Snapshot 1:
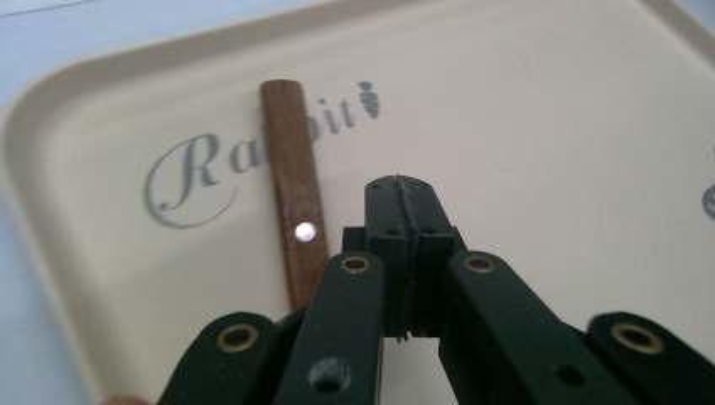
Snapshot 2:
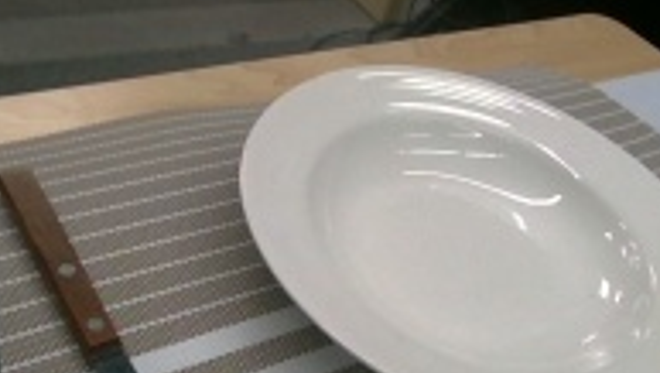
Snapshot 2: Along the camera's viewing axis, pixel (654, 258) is 34.1 cm out.
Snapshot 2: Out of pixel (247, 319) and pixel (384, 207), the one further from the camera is pixel (384, 207).
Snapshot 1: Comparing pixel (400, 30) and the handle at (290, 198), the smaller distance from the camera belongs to the handle at (290, 198).
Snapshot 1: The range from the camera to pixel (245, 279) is 11.6 cm.
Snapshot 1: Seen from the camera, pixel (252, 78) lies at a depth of 14.9 cm.
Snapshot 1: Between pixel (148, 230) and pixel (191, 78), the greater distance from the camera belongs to pixel (191, 78).
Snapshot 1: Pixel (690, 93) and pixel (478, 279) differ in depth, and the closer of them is pixel (478, 279).
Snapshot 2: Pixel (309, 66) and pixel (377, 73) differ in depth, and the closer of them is pixel (377, 73).
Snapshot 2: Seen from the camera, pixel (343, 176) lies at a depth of 34.5 cm.
